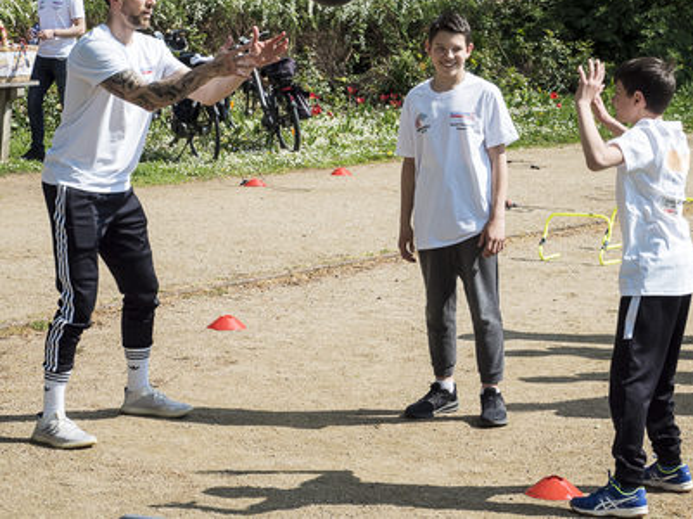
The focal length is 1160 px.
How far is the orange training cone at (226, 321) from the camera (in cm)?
754.7
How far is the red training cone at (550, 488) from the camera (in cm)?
479.7
